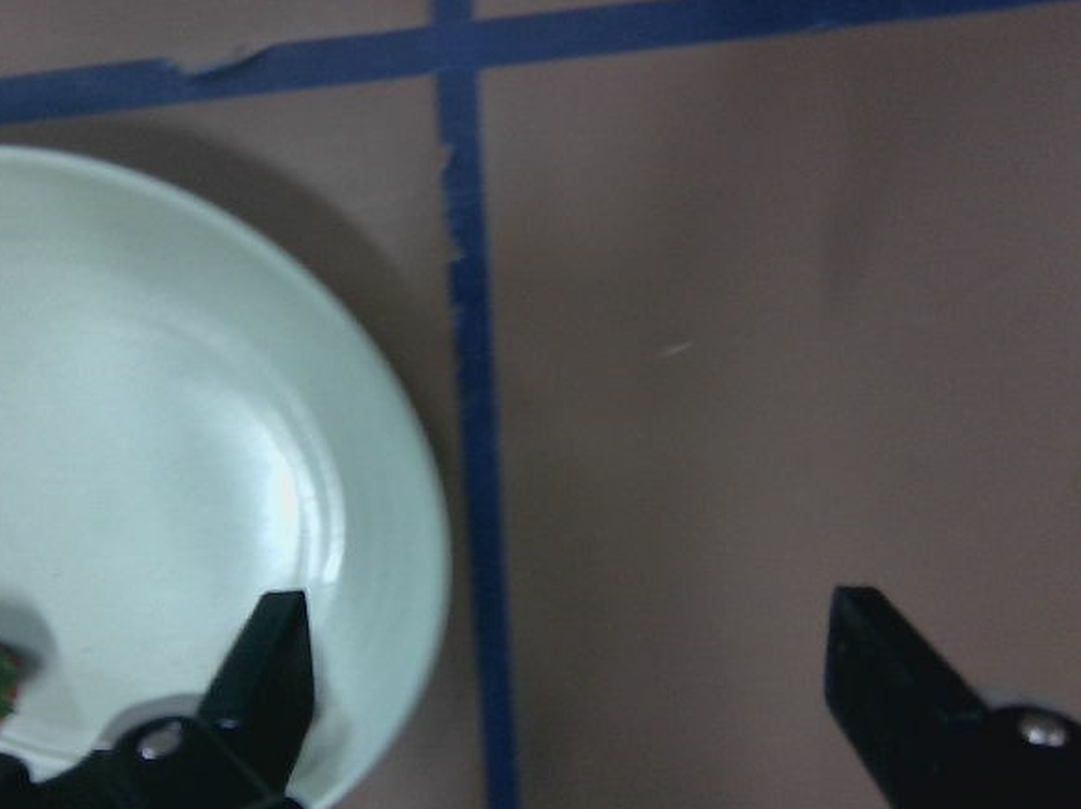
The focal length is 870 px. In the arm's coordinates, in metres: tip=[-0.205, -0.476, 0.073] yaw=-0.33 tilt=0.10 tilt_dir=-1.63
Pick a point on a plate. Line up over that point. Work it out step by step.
Plate: at (154, 434)
Where the gripper would land: (546, 469)
Error right in the image ~ -0.100 m
Error up in the image ~ 0.013 m
Image right, in the arm's axes = (cos(yaw), sin(yaw)) = (cos(-0.33), sin(-0.33)) = (0.946, -0.324)
Image up, in the arm's axes = (-sin(yaw), cos(yaw)) = (0.324, 0.946)
Move = error right * image right + error up * image up = -0.100 * (0.946, -0.324) + 0.013 * (0.324, 0.946) = (-0.090, 0.045) m
New position = tip + move = (-0.205, -0.476) + (-0.090, 0.045) = (-0.295, -0.431) m
Distance to move = sqrt((-0.090)**2 + 0.045**2) = 0.101 m
Lined up before moving (within 0.02 m)? 0.101 >= 0.02, so no
